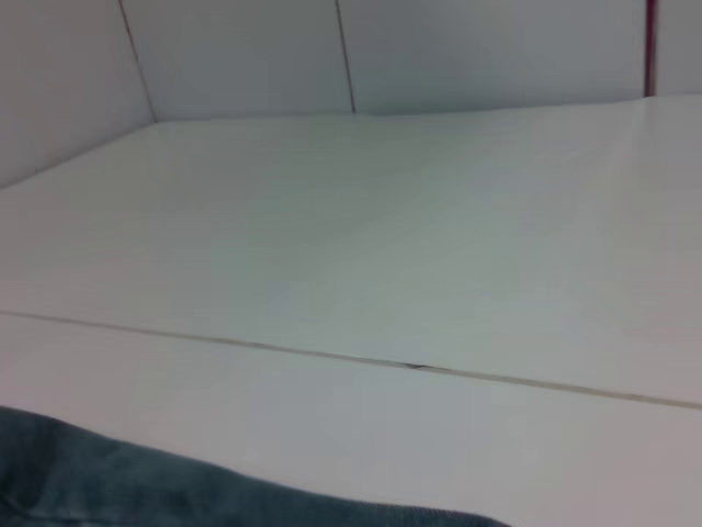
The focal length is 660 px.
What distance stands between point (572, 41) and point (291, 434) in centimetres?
61.3

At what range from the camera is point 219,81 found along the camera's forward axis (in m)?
0.96

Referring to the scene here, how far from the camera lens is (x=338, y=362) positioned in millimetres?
381

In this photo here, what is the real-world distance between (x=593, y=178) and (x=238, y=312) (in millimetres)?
336

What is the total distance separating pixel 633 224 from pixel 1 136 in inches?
27.90

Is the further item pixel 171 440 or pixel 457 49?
pixel 457 49

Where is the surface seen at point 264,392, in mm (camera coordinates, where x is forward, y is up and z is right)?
(365, -70, -51)

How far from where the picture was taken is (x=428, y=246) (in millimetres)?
508

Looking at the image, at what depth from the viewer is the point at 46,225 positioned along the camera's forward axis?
0.70 meters

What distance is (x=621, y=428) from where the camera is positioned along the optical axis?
299mm

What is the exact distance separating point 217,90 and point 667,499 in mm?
854

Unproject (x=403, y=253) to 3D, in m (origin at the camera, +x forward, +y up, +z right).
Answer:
(0.505, 0.009, 0.034)

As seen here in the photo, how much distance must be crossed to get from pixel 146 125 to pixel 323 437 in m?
0.83

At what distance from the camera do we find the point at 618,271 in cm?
42.9

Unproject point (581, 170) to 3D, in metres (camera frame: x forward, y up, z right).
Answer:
(0.612, 0.086, 0.205)

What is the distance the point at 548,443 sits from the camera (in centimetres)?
29.8

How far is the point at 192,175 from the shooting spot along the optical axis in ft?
2.58

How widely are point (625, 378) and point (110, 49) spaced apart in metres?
0.85

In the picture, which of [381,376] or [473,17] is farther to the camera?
[473,17]

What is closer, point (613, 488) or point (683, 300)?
point (613, 488)

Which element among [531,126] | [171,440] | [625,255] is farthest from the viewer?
[531,126]

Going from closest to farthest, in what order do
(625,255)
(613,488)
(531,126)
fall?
(613,488) < (625,255) < (531,126)

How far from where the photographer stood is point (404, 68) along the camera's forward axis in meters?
0.85
